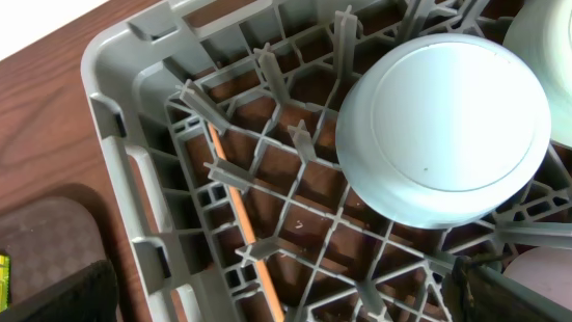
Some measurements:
Find the real distance, not the image one, between the wooden stick located at <248, 229> and the pink cup located at <560, 275>. (in cm) No need to be exact.
=> That's roughly 19 centimeters.
Estimate depth: the pink cup located at <560, 275>. (in cm) No need to be exact.
=> Its depth is about 19 centimeters.
How far is the light-blue bowl located at <443, 130> from me, looking through this camera (cm)? No need to be exact.
=> Its depth is about 18 centimeters.
quick q: the wooden stick located at <248, 229> under 10 centimeters from the cam? True or false?
=> false
Where along the depth axis is pixel <488, 220>, counting from the camera (cm)? No need to be exact.
=> The depth is 25 centimeters.
In three-dimensional space, how far apart are pixel <235, 178> and the light-blue bowl located at <443, 130> (cm)? No need to be exact.
=> approx 12 centimeters
i need the depth for pixel <108, 76>
(in cm) No need to be exact.
=> It's about 22 centimeters away.
Give the depth of pixel <156, 285> relative to the camera. (in cm) No need to be exact.
=> The depth is 19 centimeters.
